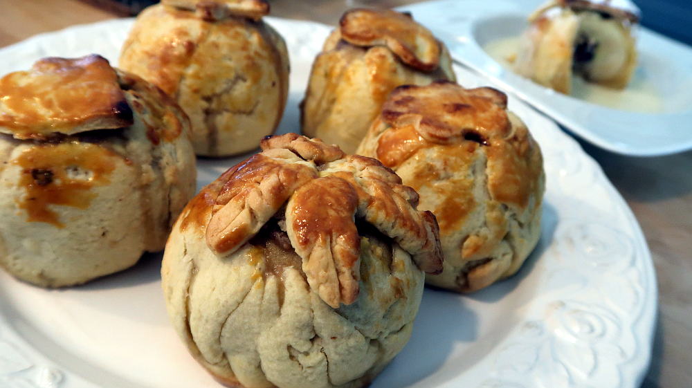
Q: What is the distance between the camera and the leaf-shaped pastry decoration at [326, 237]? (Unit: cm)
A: 26.1 centimetres.
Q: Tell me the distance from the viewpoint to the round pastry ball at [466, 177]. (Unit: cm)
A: 32.3 centimetres.
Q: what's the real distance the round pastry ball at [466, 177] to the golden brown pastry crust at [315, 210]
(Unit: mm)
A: 81 millimetres.
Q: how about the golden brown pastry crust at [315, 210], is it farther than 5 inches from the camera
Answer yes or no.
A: Yes.
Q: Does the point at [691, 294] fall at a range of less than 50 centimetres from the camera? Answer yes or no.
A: Yes.
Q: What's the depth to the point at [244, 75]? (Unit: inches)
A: 15.0 inches.
